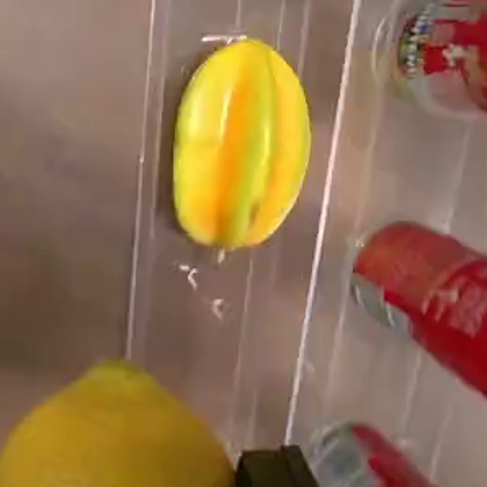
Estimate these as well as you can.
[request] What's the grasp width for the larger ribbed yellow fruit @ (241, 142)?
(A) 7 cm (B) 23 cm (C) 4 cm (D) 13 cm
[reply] A
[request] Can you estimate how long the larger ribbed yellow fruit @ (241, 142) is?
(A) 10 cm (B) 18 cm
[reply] A
